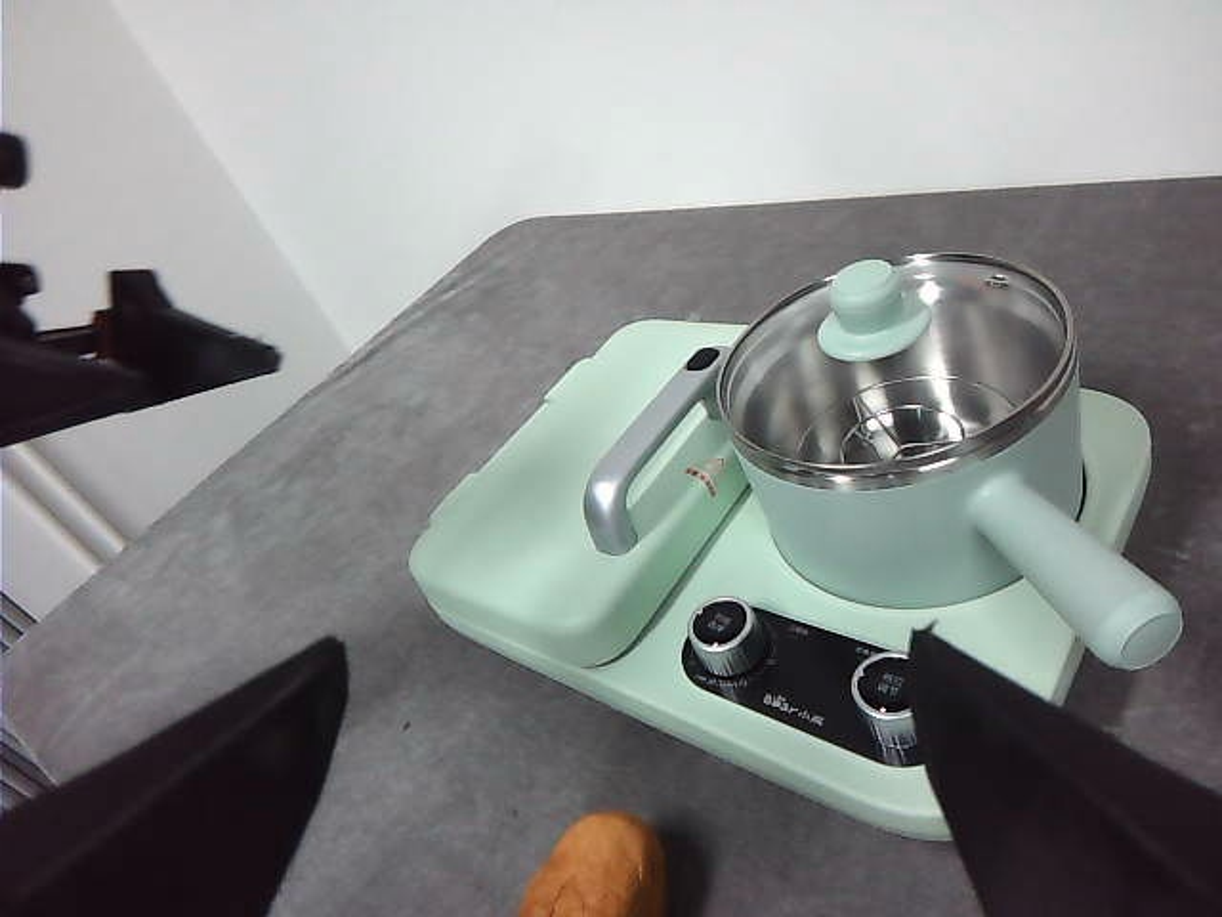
**Question:** How broad is the mint-green knob at [871, 323]? Give it in m. Roughly is fine.
**Answer:** 0.04 metres

**Question:** How far does the lid at [905, 367] lie from the point of view of this shot? Give it in m. Roughly is fine.
**Answer:** 0.38 metres

**Question:** How far is the pot at [898, 405] from me, looking through this camera? Give it in m. Roughly is fine.
**Answer:** 0.39 metres

